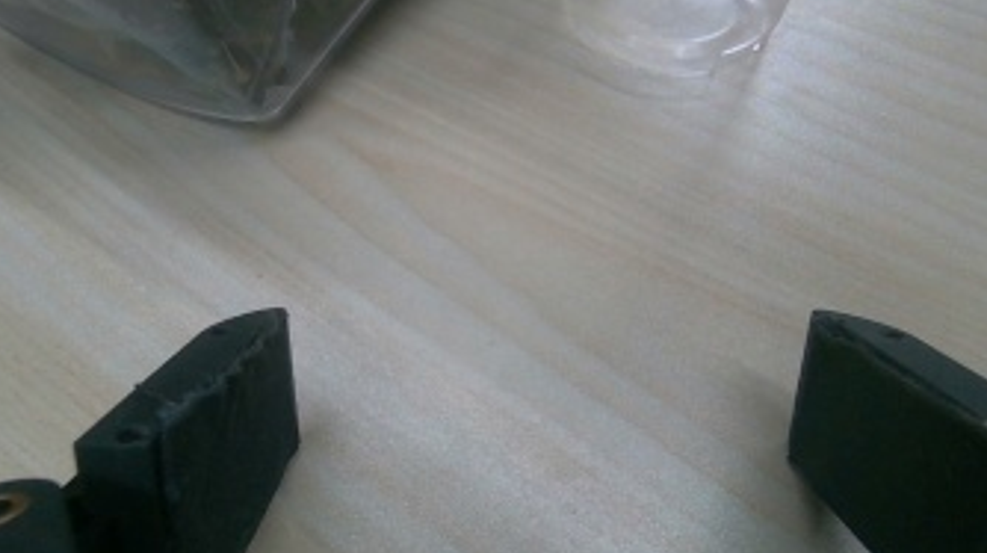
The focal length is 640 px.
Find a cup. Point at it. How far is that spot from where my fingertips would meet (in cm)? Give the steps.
Where the fingertips would meet: at (534, 338), depth ≈ 11.2 cm
Cup: at (675, 10), depth ≈ 15.0 cm
Ahead = object depth − fingertip depth = 15.0 − 11.2 = 3.8 cm
Right of the fingertips ≈ 3.6 cm
Down from the fingertips ≈ -7.5 cm
Total distance = √(ahead² + right² + down²) = √(3.8² + 3.6² + (-7.5)²) = 9.1 cm
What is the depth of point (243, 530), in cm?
7.4
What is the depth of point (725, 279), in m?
0.117
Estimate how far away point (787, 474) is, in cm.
10.0
